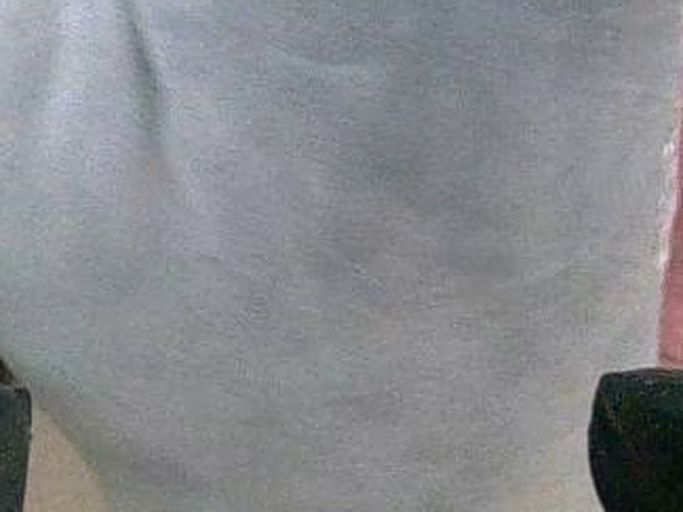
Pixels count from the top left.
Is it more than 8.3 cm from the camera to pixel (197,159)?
yes
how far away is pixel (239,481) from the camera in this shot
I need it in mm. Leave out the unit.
255
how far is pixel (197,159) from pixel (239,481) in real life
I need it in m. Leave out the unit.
0.11
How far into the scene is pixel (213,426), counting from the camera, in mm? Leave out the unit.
240
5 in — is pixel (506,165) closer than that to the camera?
no
